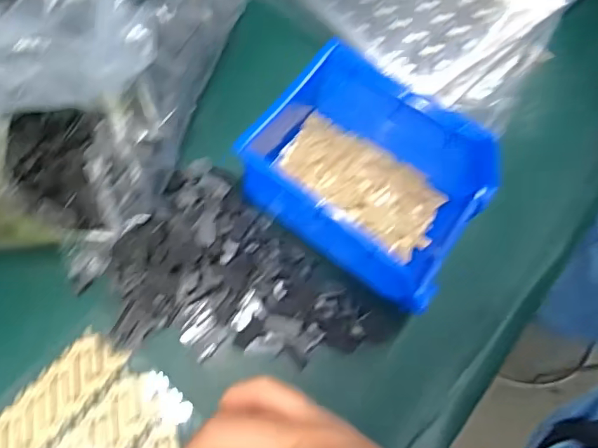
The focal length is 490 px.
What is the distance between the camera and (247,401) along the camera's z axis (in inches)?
7.89

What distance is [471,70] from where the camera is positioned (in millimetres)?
408

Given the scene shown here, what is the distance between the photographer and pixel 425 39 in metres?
0.40

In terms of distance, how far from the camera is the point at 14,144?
10.84 inches

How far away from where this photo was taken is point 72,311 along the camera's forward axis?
0.953 ft

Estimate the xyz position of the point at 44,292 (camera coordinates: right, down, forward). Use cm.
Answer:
(-15.9, 4.4, 29.1)

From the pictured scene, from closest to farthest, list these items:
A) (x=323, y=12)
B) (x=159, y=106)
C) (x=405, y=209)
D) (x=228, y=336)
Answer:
(x=159, y=106)
(x=228, y=336)
(x=405, y=209)
(x=323, y=12)

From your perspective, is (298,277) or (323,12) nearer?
(298,277)

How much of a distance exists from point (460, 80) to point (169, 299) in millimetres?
281

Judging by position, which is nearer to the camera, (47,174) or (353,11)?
(47,174)

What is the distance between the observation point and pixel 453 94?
395 mm

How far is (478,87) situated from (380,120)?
0.11 m

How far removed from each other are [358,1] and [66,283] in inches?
12.50

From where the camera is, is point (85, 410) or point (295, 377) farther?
point (295, 377)

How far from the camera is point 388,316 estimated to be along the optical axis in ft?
1.09

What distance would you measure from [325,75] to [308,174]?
0.07 m

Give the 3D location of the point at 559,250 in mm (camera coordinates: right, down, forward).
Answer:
(171, 15, 364)

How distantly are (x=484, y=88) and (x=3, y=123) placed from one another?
35.5 centimetres

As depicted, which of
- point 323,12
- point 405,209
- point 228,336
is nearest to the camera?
point 228,336

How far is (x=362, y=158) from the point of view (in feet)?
1.17

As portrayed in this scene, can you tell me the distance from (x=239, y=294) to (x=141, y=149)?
10.7 cm

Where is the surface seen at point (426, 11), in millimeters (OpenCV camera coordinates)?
(106, -179, 412)

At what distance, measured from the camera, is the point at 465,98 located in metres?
0.40
